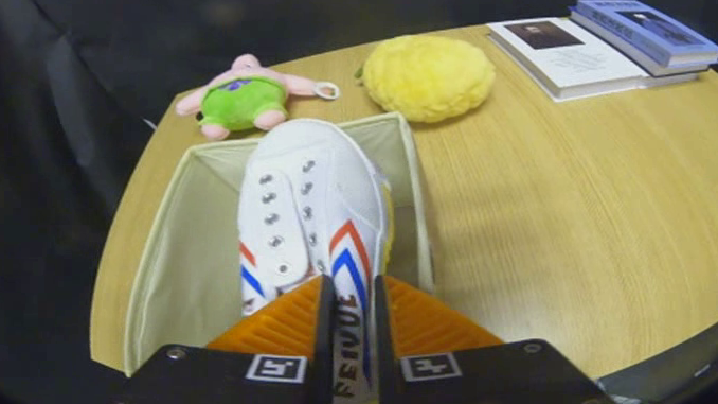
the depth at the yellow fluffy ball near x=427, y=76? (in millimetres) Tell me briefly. Roughly 366mm.
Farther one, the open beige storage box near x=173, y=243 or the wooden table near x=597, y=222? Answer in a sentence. The wooden table sits farther back.
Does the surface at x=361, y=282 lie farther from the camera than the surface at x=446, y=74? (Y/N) N
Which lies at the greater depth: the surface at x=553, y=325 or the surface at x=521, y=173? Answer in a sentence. The surface at x=521, y=173, it's more distant.
